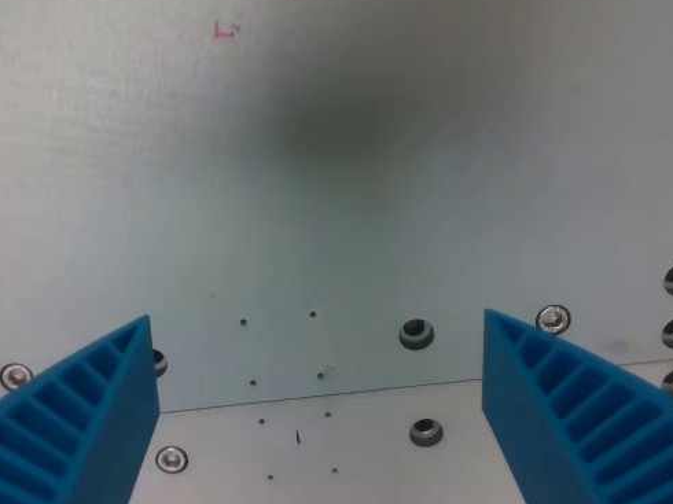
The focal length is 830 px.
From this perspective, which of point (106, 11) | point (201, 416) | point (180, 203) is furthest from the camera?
point (201, 416)

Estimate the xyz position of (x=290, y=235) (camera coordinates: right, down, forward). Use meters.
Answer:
(-0.022, -0.008, 0.404)

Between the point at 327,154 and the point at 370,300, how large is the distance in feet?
0.253

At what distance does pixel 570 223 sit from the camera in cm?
40.9

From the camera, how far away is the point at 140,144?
0.386 m

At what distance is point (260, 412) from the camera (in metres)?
0.435

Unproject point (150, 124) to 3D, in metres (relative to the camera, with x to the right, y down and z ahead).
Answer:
(-0.085, -0.059, 0.383)

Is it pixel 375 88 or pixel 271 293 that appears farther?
pixel 271 293

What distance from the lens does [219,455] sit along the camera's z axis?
1.444 ft

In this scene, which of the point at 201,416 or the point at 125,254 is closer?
the point at 125,254

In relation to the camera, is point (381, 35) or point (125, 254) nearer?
point (381, 35)

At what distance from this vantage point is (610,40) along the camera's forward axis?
15.00 inches

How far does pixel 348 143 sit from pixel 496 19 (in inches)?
3.30

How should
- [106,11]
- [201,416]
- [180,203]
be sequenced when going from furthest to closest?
1. [201,416]
2. [180,203]
3. [106,11]

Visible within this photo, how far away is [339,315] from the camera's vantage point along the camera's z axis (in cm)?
41.9

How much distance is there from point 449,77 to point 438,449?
0.194m

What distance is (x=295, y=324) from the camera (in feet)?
1.376

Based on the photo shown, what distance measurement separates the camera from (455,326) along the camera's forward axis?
0.423 metres

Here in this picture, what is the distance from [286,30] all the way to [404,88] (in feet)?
0.193

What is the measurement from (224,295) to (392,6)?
0.157 metres

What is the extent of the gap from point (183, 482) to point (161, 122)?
194 mm

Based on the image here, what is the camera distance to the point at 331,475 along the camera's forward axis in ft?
1.463

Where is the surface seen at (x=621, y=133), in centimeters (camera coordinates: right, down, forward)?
(13.2, -5.4, 39.6)
